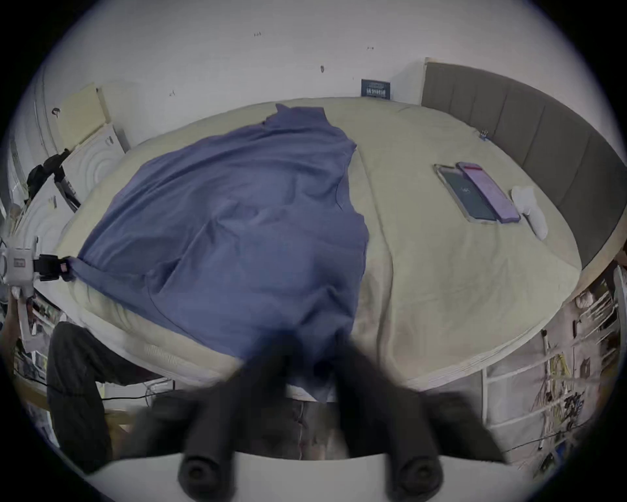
the spot at x=205, y=126 distance from lens: 58.3 cm.
measured depth of the spot at x=215, y=114: 84.9 cm.
far object the spot at x=382, y=244 vs the spot at x=227, y=214: The spot at x=227, y=214.
distance to the spot at x=272, y=103 minus distance to the spot at x=458, y=341: 64.0 cm.
the spot at x=193, y=192 → the spot at x=272, y=103 length: 85.5 cm.
